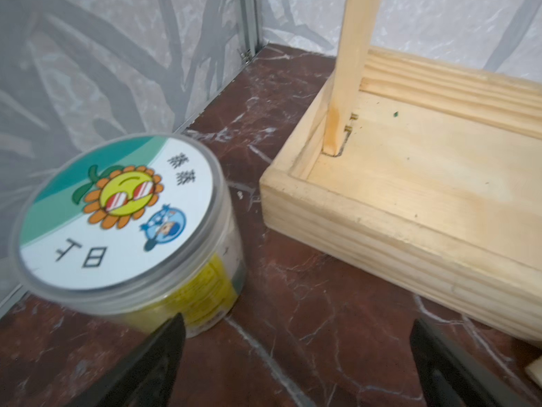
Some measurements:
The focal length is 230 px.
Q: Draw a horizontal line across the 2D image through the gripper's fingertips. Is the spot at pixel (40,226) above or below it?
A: above
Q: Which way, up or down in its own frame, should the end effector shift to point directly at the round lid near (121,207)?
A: up
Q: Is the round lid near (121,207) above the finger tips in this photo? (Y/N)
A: Y
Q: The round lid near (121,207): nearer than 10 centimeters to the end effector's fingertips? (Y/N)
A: Y
